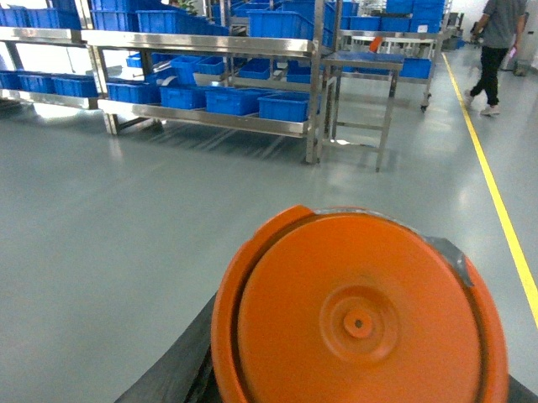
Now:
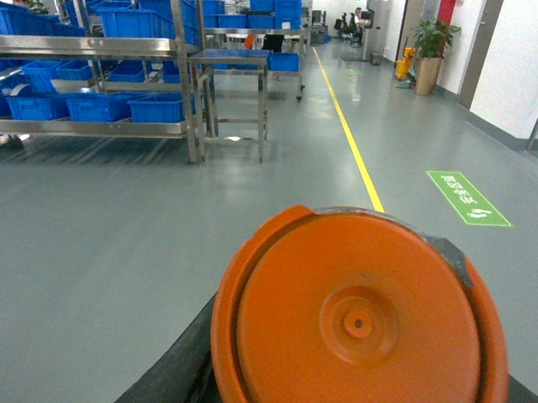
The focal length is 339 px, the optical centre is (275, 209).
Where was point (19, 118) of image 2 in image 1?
[166, 106]
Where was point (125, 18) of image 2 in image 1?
[271, 20]
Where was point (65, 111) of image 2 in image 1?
[202, 102]
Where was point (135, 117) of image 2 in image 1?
[262, 113]
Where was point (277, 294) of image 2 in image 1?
moved
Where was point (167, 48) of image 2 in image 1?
[304, 49]
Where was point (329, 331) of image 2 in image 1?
moved
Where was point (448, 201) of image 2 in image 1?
out of view
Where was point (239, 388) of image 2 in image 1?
on the gripper
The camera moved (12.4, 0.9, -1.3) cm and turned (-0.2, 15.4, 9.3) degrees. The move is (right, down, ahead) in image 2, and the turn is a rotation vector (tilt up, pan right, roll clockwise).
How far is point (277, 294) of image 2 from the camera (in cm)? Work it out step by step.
In image 1: it moved, so can't triangulate
Estimated depth ≈ 7.1 cm
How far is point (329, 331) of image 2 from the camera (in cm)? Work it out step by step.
In image 1: it moved, so can't triangulate
Estimated depth ≈ 7.1 cm
